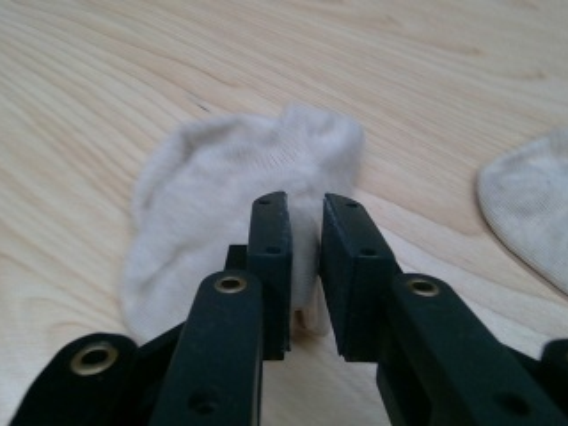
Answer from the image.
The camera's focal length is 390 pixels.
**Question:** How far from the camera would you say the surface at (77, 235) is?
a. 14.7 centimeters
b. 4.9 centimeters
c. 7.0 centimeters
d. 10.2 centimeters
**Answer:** a. 14.7 centimeters

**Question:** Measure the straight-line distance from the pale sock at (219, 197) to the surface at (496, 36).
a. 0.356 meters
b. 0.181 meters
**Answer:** b. 0.181 meters

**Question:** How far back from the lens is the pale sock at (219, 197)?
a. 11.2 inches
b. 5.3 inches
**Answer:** b. 5.3 inches

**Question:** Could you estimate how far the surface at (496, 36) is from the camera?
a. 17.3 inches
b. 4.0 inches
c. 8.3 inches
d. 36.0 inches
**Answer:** c. 8.3 inches

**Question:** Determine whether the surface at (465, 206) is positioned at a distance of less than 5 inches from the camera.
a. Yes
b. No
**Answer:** b. No

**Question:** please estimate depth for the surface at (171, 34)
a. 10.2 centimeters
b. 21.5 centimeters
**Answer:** b. 21.5 centimeters

